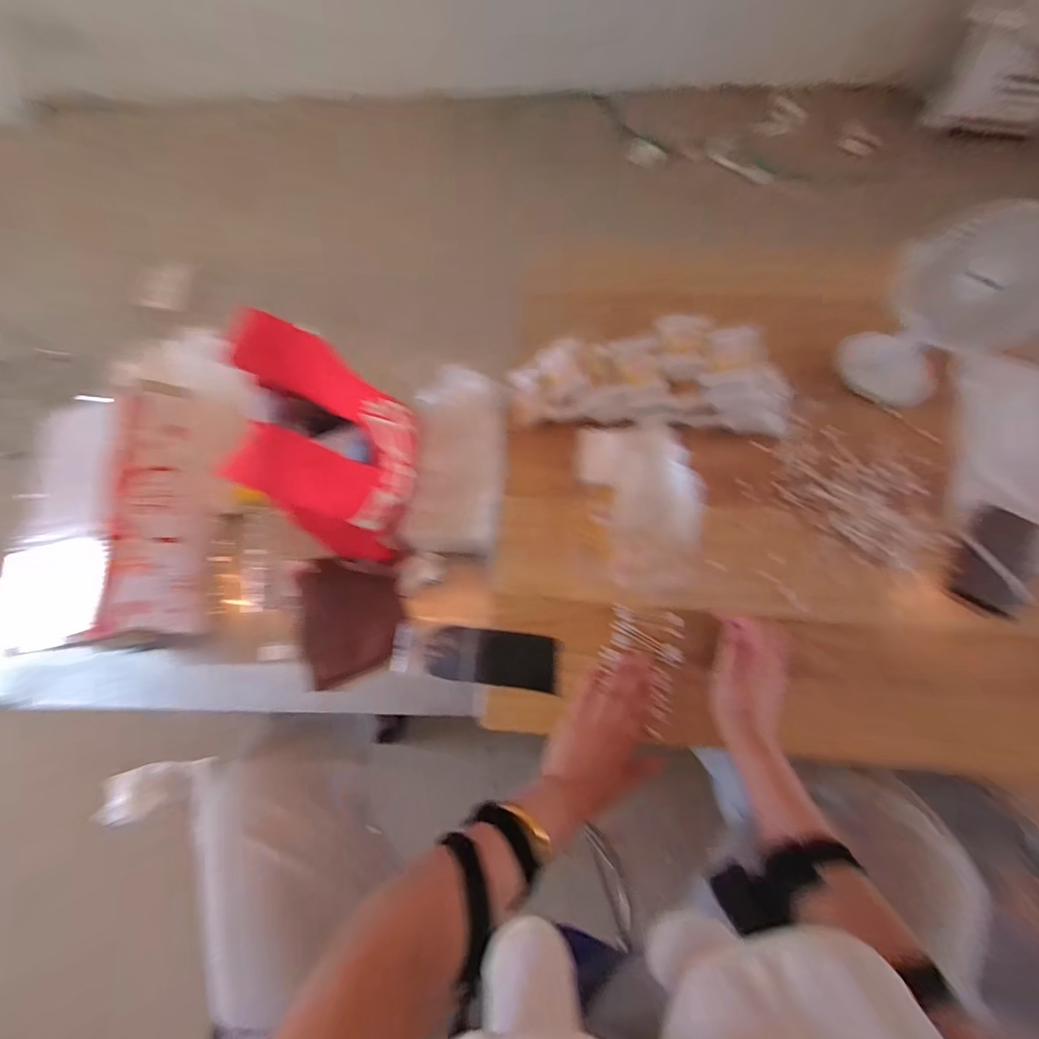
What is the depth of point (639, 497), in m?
0.537
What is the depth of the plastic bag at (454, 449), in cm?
61.9
